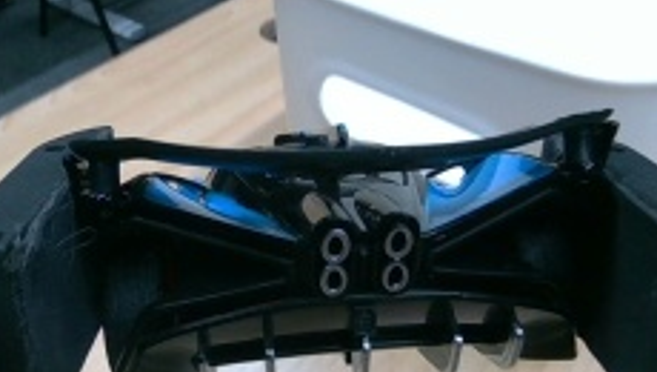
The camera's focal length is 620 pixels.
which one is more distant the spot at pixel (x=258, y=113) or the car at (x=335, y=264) The spot at pixel (x=258, y=113).
